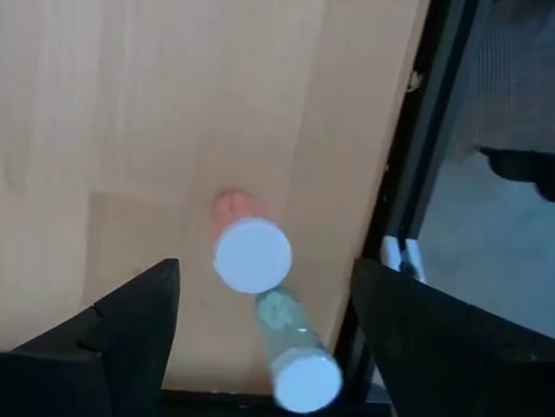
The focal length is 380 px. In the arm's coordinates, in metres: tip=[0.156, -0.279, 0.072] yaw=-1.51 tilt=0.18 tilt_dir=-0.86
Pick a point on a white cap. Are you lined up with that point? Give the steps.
White cap: at (252, 265)
Spot straight below the gripper: (252, 257)
Offset right in the picture ~ 0.000 m
Offset up in the picture ~ -0.003 m
Picture right, in the arm's axes = (cos(yaw), sin(yaw)) = (cos(-1.51), sin(-1.51)) = (0.061, -0.998)
Picture up, in the arm's axes = (-sin(yaw), cos(yaw)) = (0.998, 0.061)
Move = offset right * picture right + offset up * picture up = 0.000 * (0.061, -0.998) + (-0.003) * (0.998, 0.061) = (-0.003, 0.000) m
Goal = tip + move = (0.156, -0.279) + (-0.003, 0.000) = (0.153, -0.279) m
Distance to move = sqrt((-0.003)**2 + 0.000**2) = 0.003 m
Lined up (within 0.02 m)? 0.003 < 0.02, so yes
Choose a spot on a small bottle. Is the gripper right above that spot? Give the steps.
Small bottle: at (303, 366)
Spot straight below the gripper: (252, 257)
Offset right in the picture ~ 0.021 m
Offset up in the picture ~ -0.047 m
Picture right, in the arm's axes = (cos(yaw), sin(yaw)) = (cos(-1.51), sin(-1.51)) = (0.061, -0.998)
Picture up, in the arm's axes = (-sin(yaw), cos(yaw)) = (0.998, 0.061)
Move = offset right * picture right + offset up * picture up = 0.021 * (0.061, -0.998) + (-0.047) * (0.998, 0.061) = (-0.046, -0.024) m
Goal = tip + move = (0.156, -0.279) + (-0.046, -0.024) = (0.110, -0.303) m
Distance to move = sqrt((-0.046)**2 + (-0.024)**2) = 0.052 m
Lined up (within 0.02 m)? 0.052 >= 0.02, so no
